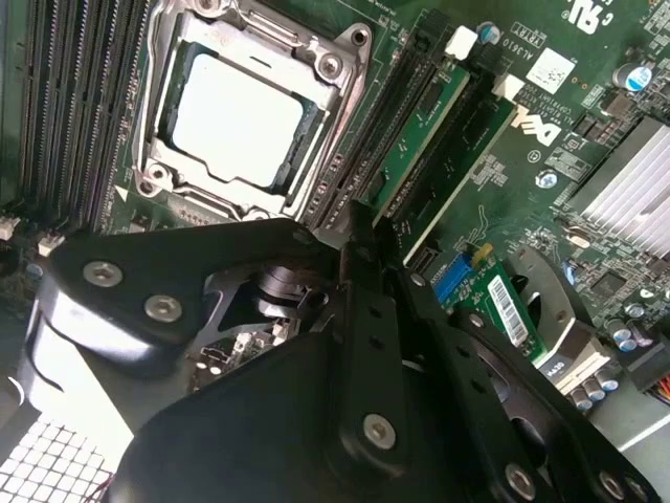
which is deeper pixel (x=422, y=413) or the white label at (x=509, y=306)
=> white label at (x=509, y=306)
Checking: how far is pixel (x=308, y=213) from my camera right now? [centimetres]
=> 18.4
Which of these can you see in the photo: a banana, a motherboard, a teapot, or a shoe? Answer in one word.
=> Motherboard
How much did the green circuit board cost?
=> I can't tell its price from the photo.
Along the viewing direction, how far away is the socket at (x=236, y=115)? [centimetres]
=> 15.7
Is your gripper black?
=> Yes, it's black.
